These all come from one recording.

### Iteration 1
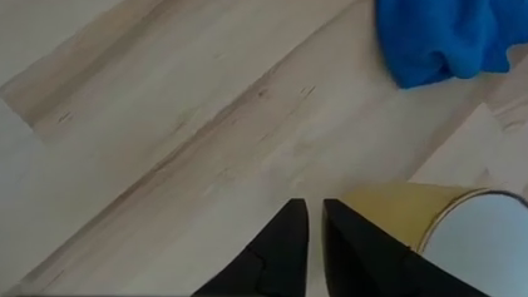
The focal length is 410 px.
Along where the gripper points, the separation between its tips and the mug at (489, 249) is 8.1 cm.

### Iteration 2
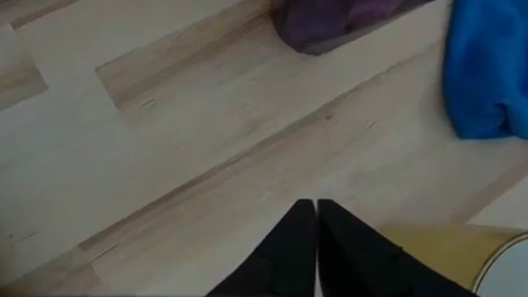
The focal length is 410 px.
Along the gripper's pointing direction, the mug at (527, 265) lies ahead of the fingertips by 7.0 cm.
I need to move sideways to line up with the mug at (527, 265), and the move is 11.1 cm right.
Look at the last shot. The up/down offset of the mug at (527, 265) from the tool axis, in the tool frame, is 6.5 cm down.
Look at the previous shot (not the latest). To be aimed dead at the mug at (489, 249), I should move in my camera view down.
